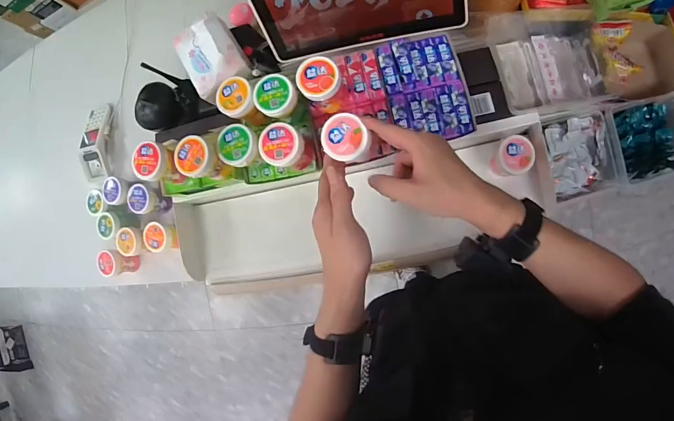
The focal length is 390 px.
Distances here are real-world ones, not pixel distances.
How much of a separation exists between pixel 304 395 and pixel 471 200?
27.1 centimetres

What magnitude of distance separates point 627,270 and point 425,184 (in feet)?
0.773

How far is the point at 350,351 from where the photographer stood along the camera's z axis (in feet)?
1.327

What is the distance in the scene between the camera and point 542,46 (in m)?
0.549

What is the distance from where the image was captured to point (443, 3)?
0.410 metres

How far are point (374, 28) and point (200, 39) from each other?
27.3 centimetres

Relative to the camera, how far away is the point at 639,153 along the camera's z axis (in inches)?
24.44

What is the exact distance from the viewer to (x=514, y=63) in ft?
1.827

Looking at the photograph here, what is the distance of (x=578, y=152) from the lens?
2.054 ft

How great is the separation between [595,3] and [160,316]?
1928 mm

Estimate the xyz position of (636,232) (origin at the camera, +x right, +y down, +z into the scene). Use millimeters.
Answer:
(1275, 144, 1311)

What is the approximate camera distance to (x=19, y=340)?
6.403 feet

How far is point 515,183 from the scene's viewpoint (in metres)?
0.581

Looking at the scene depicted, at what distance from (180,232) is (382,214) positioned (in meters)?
0.371

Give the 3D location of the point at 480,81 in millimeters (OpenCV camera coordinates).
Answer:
(209, -180, 516)

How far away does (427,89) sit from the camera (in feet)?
1.715

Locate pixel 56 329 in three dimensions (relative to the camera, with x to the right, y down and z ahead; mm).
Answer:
(-1715, 811, 1901)
